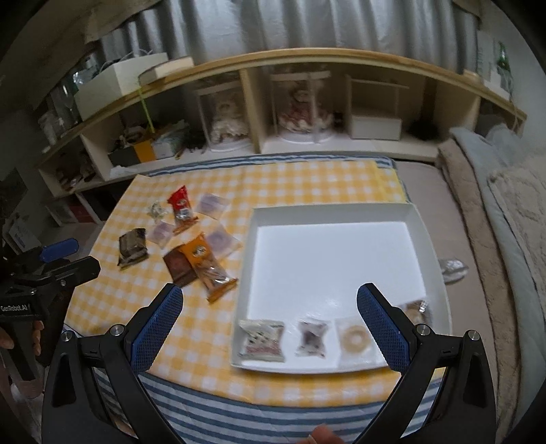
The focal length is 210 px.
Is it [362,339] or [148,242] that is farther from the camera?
[148,242]

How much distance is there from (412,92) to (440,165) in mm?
318

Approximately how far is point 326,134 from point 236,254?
0.44 metres

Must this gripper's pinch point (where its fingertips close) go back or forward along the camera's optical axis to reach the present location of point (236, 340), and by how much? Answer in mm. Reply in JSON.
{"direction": "forward", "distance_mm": 116}

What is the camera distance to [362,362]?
0.737ft

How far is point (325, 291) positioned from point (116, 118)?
1.02 m

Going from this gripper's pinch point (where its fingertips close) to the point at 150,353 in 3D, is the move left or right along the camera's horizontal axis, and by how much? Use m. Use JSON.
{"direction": "left", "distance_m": 0.050}

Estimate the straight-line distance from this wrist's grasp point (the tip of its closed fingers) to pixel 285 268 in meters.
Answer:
0.22

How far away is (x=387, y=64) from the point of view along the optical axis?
32.4cm

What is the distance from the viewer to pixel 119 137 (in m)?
0.64

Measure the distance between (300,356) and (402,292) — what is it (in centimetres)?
19.0

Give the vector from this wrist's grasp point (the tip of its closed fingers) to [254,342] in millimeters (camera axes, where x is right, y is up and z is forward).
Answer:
(-20, -116, 114)

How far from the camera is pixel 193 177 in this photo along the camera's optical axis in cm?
52.9

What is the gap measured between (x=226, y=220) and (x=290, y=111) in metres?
0.39

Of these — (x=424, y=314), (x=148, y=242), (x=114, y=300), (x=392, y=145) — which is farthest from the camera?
(x=392, y=145)

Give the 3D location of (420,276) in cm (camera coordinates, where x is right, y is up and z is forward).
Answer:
(26.3, -9.1, 28.7)

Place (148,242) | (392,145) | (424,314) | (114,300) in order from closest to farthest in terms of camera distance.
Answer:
(424,314), (114,300), (148,242), (392,145)

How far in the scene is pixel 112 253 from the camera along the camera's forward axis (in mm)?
395

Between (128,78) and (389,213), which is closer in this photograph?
(389,213)

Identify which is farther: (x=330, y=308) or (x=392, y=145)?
(x=392, y=145)

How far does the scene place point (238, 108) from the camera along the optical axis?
0.55 m

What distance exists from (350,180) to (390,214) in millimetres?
128

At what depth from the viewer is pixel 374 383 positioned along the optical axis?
0.20m

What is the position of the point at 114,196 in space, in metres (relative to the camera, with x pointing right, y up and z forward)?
(-0.708, 0.128, 0.774)

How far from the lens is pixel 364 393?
0.19m

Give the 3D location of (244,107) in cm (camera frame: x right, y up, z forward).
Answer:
(-6.8, 33.8, 54.2)

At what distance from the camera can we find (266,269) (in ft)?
1.14
